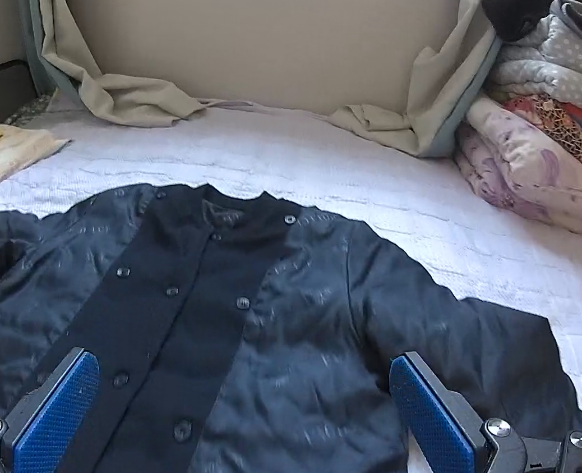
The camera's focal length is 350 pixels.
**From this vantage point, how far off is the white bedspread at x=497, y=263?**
Roughly 47.2 centimetres from the viewpoint.

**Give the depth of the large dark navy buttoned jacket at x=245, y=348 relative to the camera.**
It's about 31.2 centimetres away.

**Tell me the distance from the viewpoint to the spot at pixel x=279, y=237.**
It's roughly 44.9 centimetres from the lens.

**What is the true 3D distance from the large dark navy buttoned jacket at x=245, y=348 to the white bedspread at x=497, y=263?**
The distance is about 40.7 centimetres.

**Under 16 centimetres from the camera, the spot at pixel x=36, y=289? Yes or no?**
No.

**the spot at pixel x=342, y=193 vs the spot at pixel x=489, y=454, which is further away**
The farther one is the spot at pixel x=342, y=193.

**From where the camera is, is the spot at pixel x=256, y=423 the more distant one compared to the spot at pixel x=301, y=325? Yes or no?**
No.

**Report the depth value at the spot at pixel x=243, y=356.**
30.6 centimetres or so.

